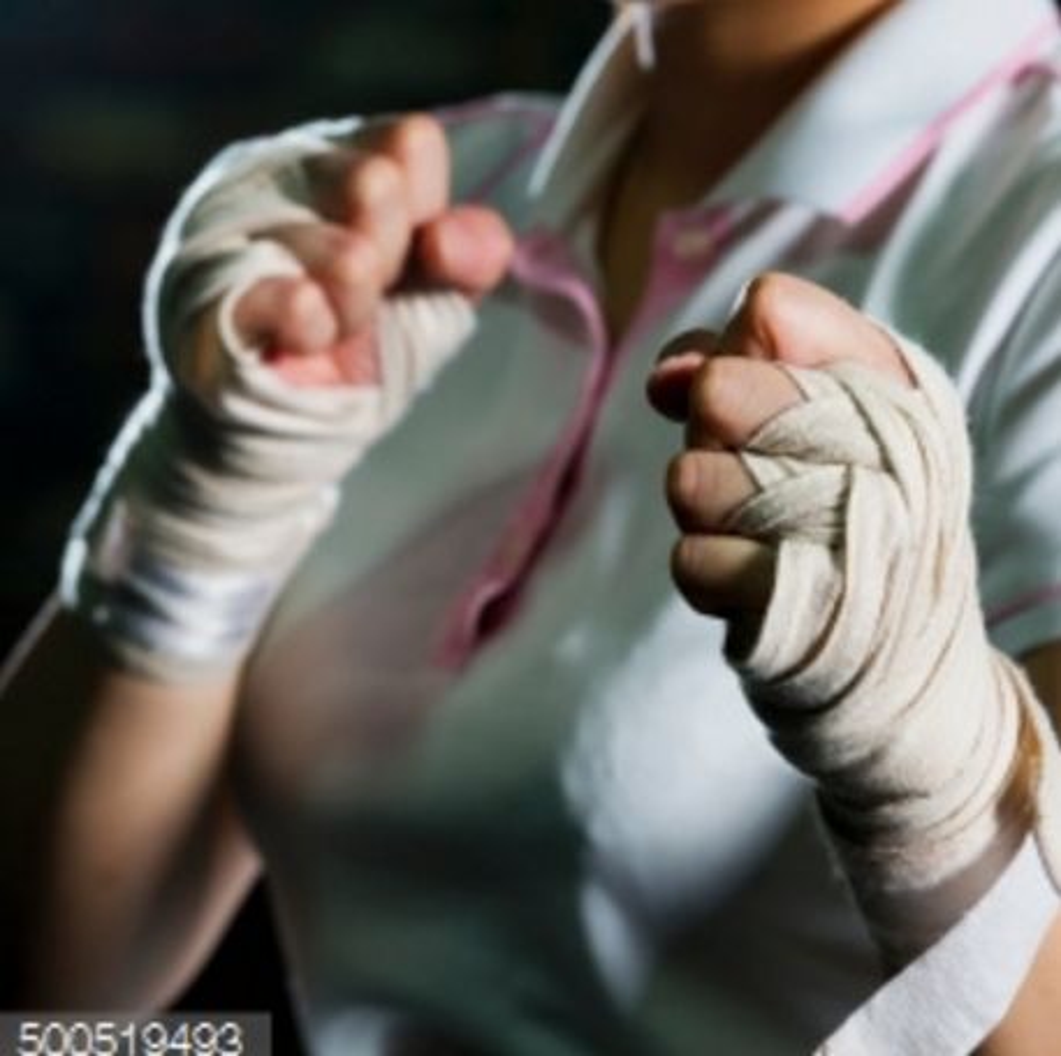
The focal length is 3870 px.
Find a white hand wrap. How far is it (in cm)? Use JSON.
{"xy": [232, 434], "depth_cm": 114.2}
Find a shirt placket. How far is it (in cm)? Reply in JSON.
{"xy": [571, 452], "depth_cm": 114.4}
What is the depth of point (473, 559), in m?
1.162
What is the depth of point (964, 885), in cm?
90.1
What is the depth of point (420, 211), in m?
1.130
